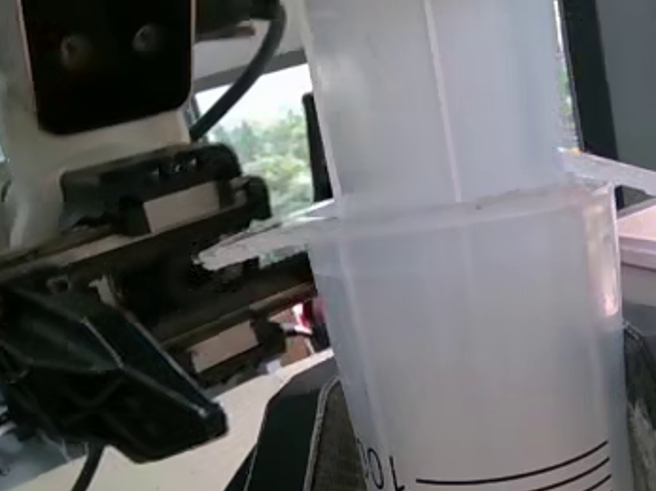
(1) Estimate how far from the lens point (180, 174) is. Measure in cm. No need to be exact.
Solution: 17 centimeters
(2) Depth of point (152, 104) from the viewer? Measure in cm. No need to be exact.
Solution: 18 centimeters
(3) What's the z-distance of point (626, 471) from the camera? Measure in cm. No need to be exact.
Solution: 8 centimeters
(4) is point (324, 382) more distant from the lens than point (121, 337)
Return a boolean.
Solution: False
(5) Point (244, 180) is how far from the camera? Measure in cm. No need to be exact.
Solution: 18 centimeters
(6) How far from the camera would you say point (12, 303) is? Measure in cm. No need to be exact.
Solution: 16 centimeters
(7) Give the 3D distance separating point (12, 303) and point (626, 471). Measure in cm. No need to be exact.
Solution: 12 centimeters
